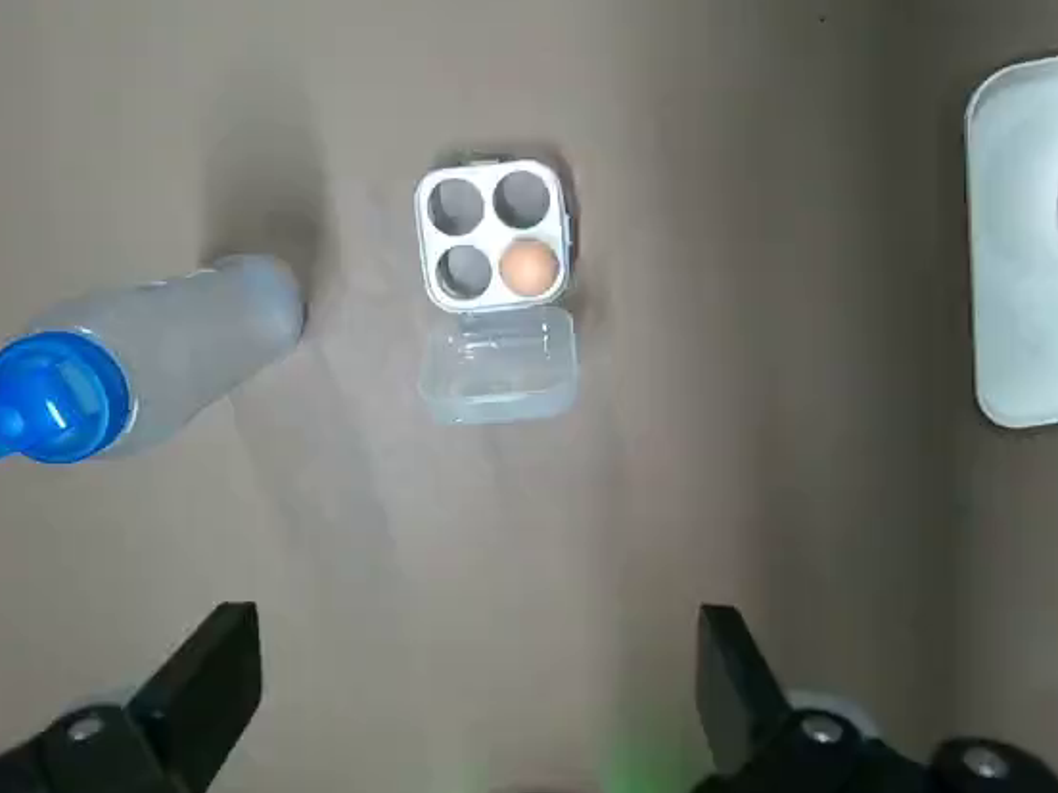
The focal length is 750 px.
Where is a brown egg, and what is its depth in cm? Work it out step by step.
Location: (529, 263)
Opposite edges: (501, 268), (558, 268)
Apparent span = 558 - 501 = 57 px
Physical span ≈ 4.0 cm
Distance = focal length × physical span / apparent span = 750 × 4.0 / 57 = 52.6 cm
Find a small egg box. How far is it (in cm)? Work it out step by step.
Location: (474, 209)
Opposite edges: (421, 245), (569, 226)
Apparent span = √((569 - 421)² + (245 - 226)²) = 149 px
Physical span ≈ 10.5 cm
Distance = focal length × physical span / apparent span = 750 × 10.5 / 149 = 52.9 cm
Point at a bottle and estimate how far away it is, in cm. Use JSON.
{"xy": [121, 364], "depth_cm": 36.1}
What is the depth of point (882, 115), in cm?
52.2
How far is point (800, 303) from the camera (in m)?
0.56
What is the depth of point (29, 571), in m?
0.64
